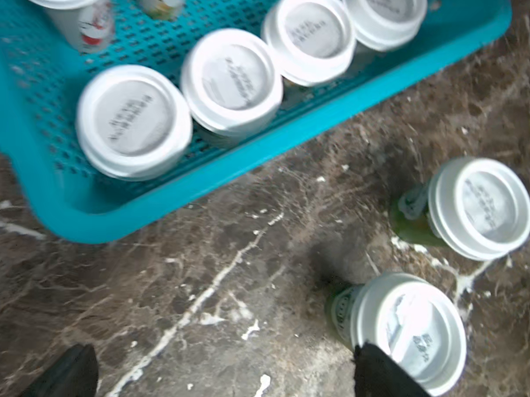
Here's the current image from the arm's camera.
If the robot's rightward approach in the camera view was meant to end in line with the yogurt cup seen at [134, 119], which error did it make, stopped short or overshot?
Overshot
If the gripper's shell got scuffed by the yogurt cup, which side, right or left in the camera's view, would the scuff least likely be on?
Right
Which way, left or right, should the turquoise basket seen at [29, 73] be pushed, as seen from the camera, to bring it to the middle of the picture?
Right
Poking the turquoise basket seen at [29, 73] so it moves away from the image's vertical centre line: left or right side?
Right
